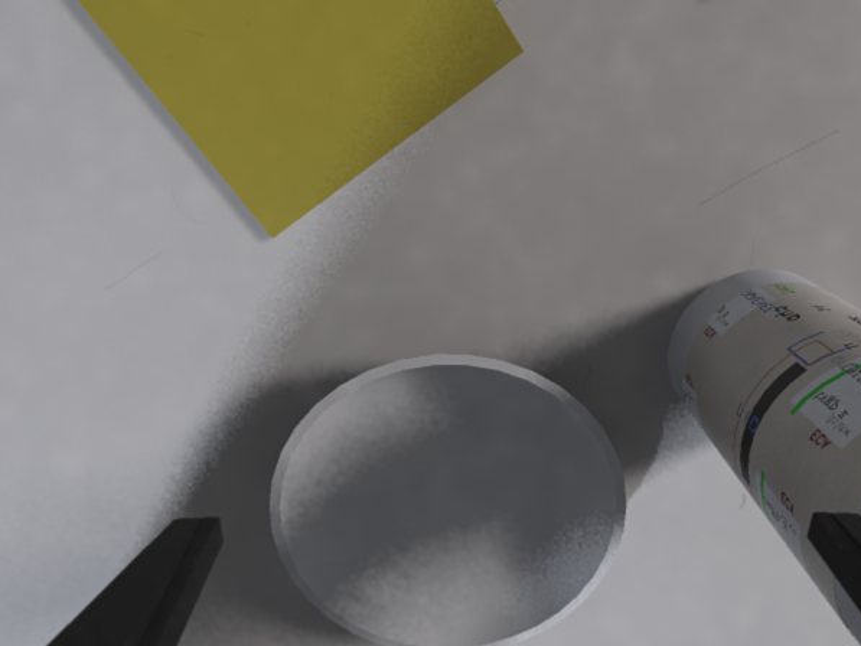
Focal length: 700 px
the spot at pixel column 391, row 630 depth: 22.5 cm
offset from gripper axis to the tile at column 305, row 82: left 4.8 cm, up 5.6 cm
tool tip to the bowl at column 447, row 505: 12.8 cm
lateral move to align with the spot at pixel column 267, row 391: left 6.7 cm
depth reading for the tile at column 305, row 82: 18.2 cm
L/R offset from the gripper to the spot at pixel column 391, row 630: left 3.0 cm
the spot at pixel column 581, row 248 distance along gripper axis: 11.2 cm
